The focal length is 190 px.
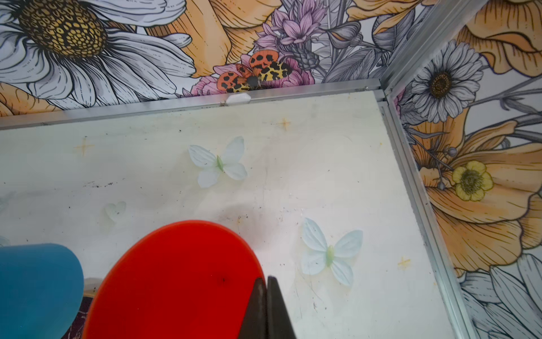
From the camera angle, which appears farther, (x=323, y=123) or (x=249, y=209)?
(x=323, y=123)

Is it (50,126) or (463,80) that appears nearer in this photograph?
(463,80)

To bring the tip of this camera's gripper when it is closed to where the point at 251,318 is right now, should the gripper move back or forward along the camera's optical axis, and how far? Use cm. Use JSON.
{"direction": "back", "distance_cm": 2.6}

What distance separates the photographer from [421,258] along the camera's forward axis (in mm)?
317

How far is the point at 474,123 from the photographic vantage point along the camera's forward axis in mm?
301

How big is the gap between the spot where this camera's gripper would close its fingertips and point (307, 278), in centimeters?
24.0

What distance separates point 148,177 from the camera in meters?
0.338

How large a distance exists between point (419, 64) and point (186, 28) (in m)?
0.428

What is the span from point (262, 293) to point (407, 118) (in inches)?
19.60

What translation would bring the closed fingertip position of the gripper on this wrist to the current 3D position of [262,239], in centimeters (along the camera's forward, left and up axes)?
(22.1, 0.4, -4.4)

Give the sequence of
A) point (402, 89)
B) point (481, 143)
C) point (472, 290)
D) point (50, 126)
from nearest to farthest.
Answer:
point (481, 143) → point (472, 290) → point (50, 126) → point (402, 89)

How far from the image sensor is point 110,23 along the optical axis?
0.260 meters

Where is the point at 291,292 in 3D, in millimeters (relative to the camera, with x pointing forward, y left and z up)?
(296, -40, -165)

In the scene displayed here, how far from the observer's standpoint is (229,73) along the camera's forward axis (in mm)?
368

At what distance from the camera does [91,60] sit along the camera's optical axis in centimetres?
30.5

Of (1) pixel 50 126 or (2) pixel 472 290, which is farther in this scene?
(1) pixel 50 126

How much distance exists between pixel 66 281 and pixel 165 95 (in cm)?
34.4

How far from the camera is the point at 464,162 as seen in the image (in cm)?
32.1

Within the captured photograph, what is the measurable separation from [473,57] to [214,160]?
0.442 m

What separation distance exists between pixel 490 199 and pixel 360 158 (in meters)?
0.189

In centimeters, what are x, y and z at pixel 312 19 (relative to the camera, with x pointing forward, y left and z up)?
(29.6, -7.3, 23.4)

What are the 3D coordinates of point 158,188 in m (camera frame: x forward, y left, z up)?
(0.333, 0.188, -0.015)

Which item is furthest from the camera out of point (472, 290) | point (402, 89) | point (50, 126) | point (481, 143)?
point (402, 89)

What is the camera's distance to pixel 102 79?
33.9 cm

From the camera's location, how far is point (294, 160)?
0.356 metres

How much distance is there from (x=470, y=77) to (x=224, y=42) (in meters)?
0.394

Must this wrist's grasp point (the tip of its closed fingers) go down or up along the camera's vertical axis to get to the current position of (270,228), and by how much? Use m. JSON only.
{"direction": "down", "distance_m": 0.027}
